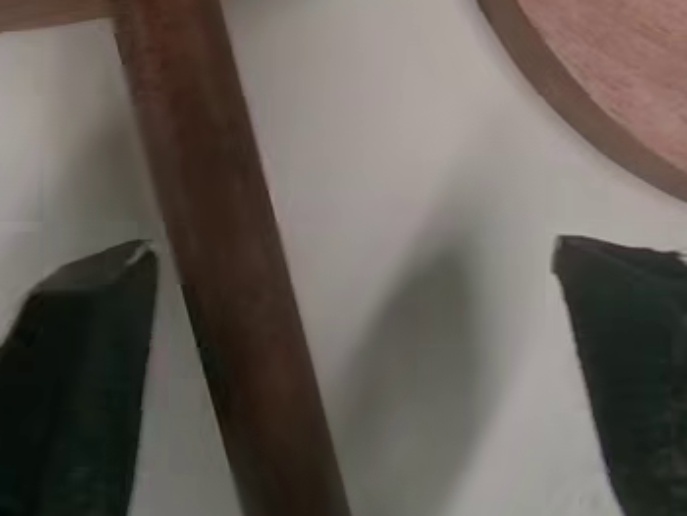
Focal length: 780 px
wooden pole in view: Yes.
